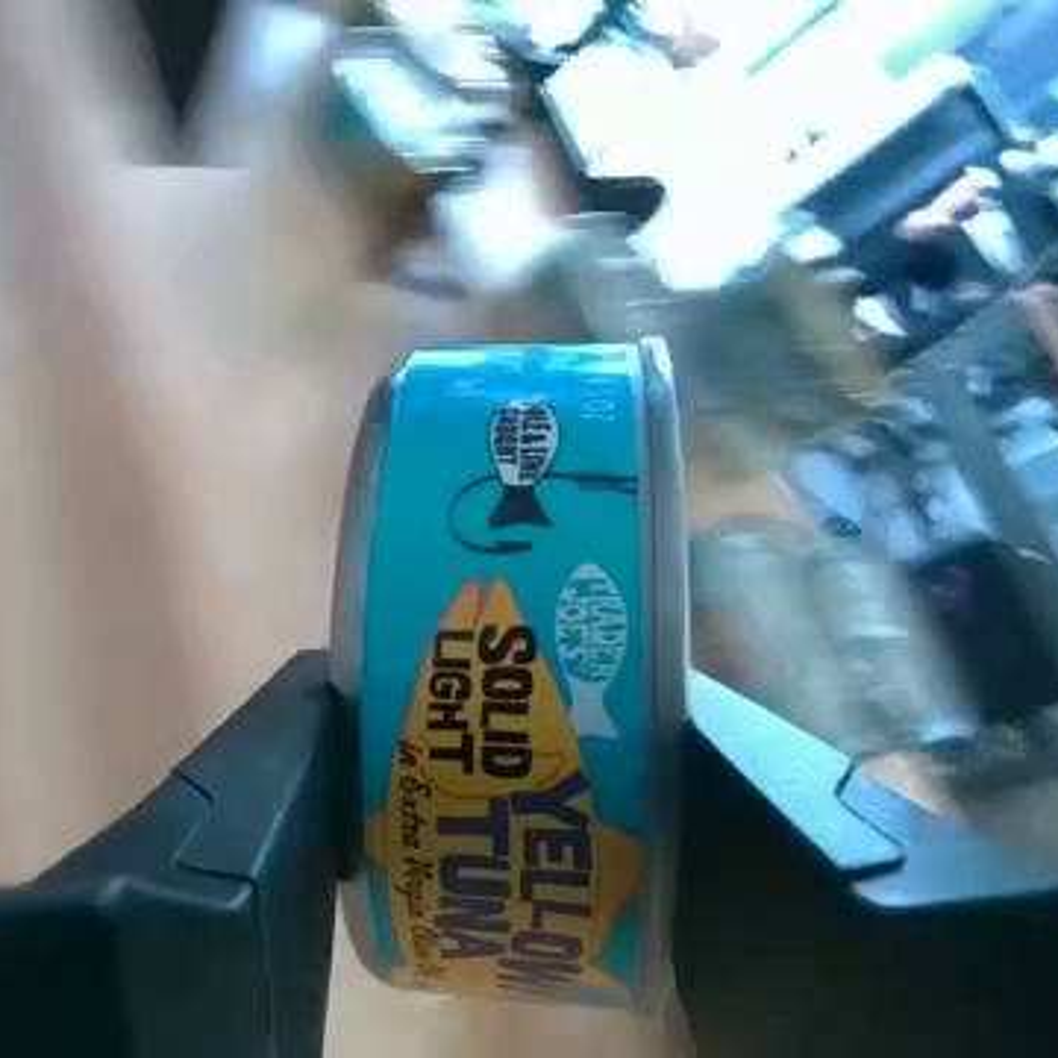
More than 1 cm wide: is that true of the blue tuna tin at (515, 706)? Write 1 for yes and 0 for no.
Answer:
1
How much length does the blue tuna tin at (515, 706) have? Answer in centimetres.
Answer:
about 6.7 cm
